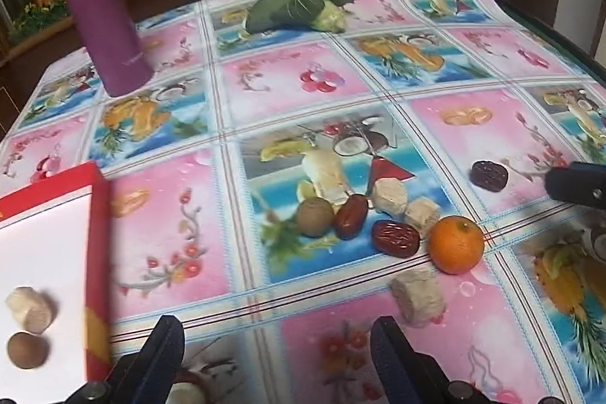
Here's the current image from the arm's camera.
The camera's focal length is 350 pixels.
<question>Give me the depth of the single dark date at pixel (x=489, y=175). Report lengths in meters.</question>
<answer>0.189</answer>
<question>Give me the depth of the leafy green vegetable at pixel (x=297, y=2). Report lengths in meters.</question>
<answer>0.342</answer>
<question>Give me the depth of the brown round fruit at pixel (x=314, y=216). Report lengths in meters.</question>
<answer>0.186</answer>
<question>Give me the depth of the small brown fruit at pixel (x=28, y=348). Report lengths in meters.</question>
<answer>0.153</answer>
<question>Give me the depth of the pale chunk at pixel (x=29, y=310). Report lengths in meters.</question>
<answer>0.163</answer>
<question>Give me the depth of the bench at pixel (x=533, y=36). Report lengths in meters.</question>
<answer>0.337</answer>
